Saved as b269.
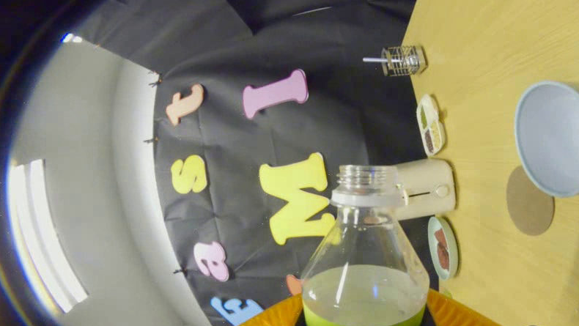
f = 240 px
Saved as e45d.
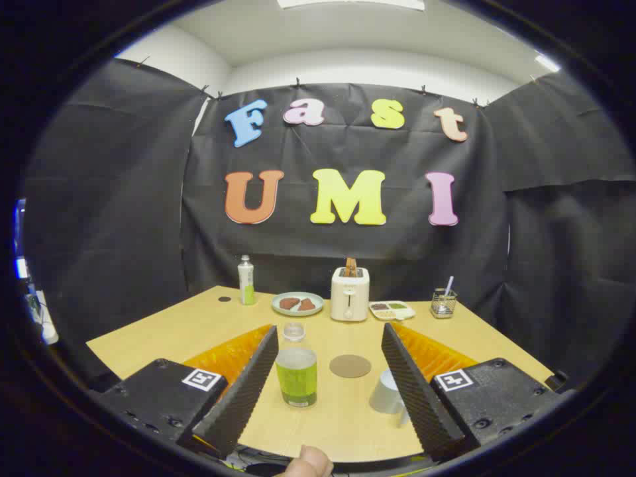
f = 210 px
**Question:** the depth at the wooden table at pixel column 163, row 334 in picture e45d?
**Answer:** approximately 409 mm

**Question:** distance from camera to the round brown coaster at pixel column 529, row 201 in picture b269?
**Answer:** approximately 193 mm

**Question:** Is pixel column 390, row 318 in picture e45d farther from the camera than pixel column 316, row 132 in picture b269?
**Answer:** nope

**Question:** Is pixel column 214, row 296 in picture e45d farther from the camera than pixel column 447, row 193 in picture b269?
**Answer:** yep

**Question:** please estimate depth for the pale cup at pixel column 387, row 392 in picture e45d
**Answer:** approximately 231 mm

